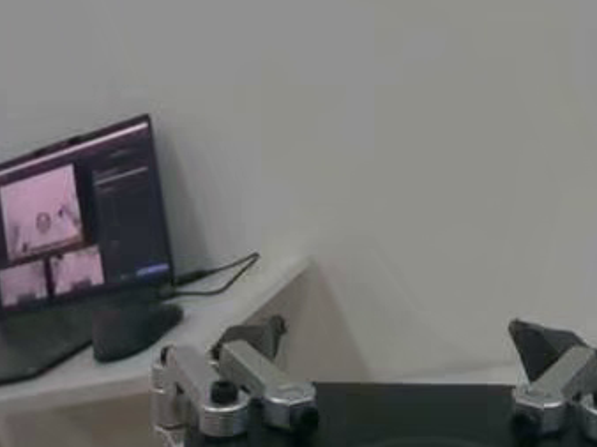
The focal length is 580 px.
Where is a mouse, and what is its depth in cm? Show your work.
Position in the image: (129, 327)
Endpoints: (92, 340), (181, 318)
Size in pixels = sqrt((181 - 92)^2 + (340 - 318)^2) = 92 px
Actual size: about 9.1 cm
Depth = focal length * actual size / size in pixels = 580 * 9.1 / 92 = 57.4 cm
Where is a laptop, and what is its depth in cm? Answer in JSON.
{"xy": [69, 200], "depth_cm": 89.2}
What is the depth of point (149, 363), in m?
0.543
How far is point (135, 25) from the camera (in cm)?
85.8
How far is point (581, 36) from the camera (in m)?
0.689
